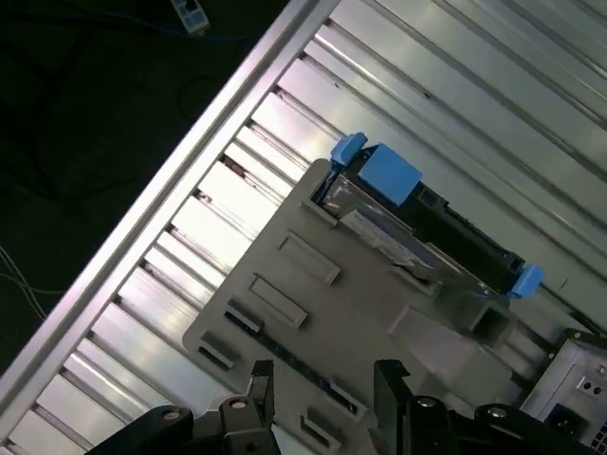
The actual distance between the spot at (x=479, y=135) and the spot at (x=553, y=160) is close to 3 inches.
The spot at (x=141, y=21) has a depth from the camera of 44 inches.
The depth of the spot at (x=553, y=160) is 14 inches.
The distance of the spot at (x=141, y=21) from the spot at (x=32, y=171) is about 23 inches.
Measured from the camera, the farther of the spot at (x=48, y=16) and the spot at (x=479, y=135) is the spot at (x=48, y=16).
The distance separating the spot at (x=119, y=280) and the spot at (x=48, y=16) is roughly 39 inches.
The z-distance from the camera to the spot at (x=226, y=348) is 13 inches.
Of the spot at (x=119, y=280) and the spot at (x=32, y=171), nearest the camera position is the spot at (x=119, y=280).
